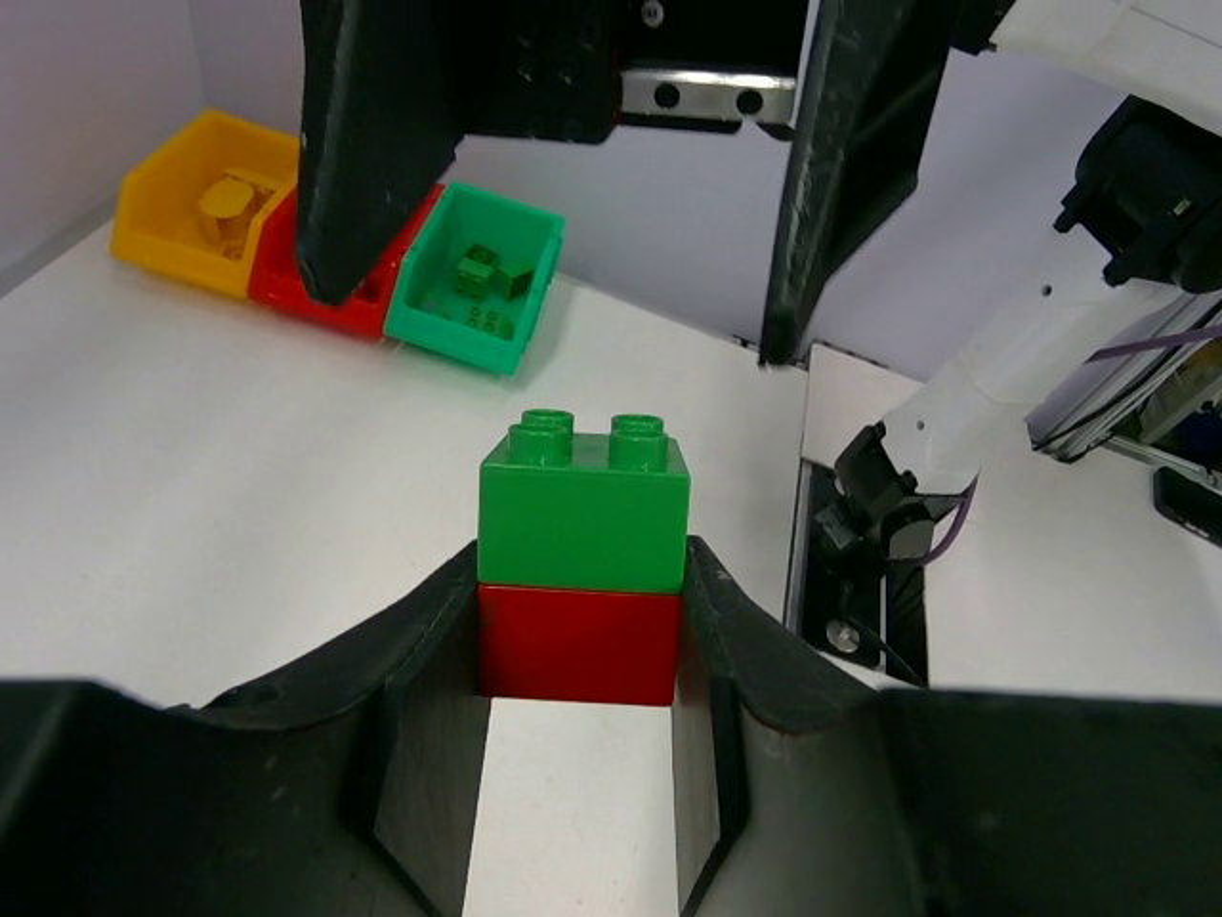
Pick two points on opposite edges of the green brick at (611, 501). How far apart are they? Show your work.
True span ≈ 3.0 cm
Endpoints: (479, 495), (689, 506)
Span in the image = √((689 - 479)² + (506 - 495)²) = 210 px
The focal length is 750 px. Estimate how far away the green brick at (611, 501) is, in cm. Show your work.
Depth = focal length × true span / span in the image = 750 × 3.0 / 210 = 10.7 cm
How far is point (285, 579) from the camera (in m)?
0.521
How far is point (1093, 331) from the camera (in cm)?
42.4
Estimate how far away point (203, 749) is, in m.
0.044
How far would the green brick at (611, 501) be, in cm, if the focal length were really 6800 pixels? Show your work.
Depth = focal length × true span / span in the image = 6800 × 3.0 / 210 = 97.1 cm
